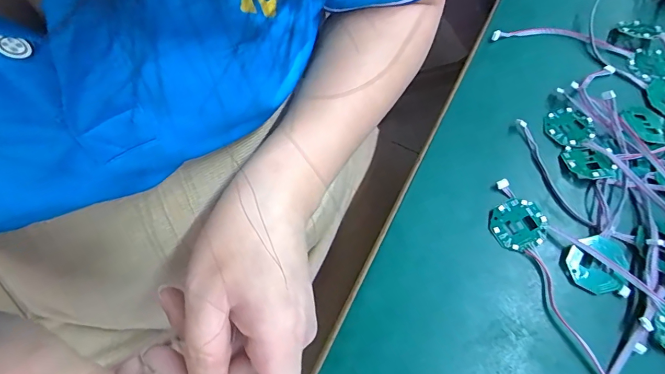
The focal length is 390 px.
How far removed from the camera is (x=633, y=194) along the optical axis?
0.27 metres

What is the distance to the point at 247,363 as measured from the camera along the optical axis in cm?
18.7

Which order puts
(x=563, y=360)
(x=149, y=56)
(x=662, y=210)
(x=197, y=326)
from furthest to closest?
1. (x=662, y=210)
2. (x=563, y=360)
3. (x=197, y=326)
4. (x=149, y=56)

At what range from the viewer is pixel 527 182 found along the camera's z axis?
27.3 cm

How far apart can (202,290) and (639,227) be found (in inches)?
10.69

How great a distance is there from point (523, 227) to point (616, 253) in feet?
0.19

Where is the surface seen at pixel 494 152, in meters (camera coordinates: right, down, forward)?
(0.118, -0.025, 0.284)

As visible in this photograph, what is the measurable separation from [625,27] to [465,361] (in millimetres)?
299

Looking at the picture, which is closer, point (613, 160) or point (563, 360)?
point (563, 360)

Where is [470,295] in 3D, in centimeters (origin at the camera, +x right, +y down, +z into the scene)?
(8.7, 6.8, 24.6)

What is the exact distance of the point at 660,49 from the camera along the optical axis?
0.31 m

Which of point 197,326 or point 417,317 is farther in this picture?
point 417,317

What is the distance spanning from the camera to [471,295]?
9.67 inches

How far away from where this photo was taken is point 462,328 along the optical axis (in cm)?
23.9

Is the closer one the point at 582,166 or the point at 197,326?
the point at 197,326

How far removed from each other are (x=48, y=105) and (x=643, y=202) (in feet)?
1.11

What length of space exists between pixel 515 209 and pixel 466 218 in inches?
1.27

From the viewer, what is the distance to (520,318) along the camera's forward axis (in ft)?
0.79

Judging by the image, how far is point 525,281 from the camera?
0.813ft

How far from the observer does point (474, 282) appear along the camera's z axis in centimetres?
24.9

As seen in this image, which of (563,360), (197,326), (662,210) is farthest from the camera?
(662,210)

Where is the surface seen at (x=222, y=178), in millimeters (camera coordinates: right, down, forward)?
(-67, -5, 237)
